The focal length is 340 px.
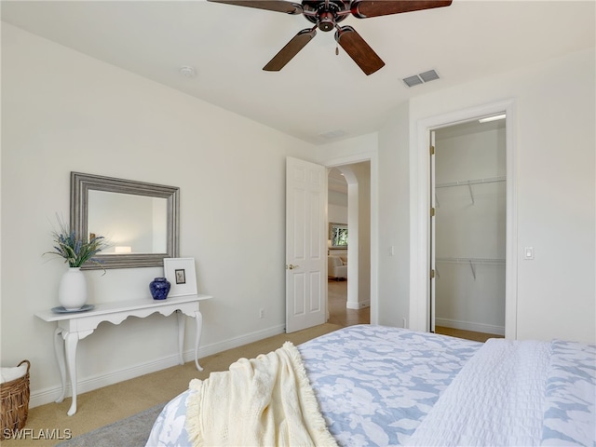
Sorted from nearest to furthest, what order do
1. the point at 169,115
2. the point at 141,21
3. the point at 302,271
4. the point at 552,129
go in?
the point at 141,21 < the point at 552,129 < the point at 169,115 < the point at 302,271

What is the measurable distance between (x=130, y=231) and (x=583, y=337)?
12.6 feet

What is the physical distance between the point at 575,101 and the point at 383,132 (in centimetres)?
196

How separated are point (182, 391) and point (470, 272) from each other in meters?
3.81

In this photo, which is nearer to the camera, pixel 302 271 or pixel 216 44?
pixel 216 44

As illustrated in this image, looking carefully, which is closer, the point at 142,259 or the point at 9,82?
the point at 9,82

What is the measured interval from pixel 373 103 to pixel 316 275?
2.43 m

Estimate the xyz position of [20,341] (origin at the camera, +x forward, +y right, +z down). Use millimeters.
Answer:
(2414, -1963, 832)

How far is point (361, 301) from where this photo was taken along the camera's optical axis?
631 centimetres

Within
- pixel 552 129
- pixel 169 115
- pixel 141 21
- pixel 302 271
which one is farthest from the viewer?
pixel 302 271

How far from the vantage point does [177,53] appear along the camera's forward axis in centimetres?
274

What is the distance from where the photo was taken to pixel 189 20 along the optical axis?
234 cm

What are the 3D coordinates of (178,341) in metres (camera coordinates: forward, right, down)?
(3.37, -1.18, 1.16)

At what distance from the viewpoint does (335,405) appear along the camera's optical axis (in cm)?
118

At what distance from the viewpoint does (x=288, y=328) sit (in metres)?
4.41

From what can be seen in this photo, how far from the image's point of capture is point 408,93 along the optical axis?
3.49 metres

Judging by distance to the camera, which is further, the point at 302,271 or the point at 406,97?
the point at 302,271

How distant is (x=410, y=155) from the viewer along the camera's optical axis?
3672 mm

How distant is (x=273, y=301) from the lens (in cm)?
439

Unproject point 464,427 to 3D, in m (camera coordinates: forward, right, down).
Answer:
(0.96, 0.47, 0.57)

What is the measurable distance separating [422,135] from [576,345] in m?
2.41

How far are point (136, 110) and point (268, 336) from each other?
293 cm

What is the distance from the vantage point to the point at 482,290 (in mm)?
4492
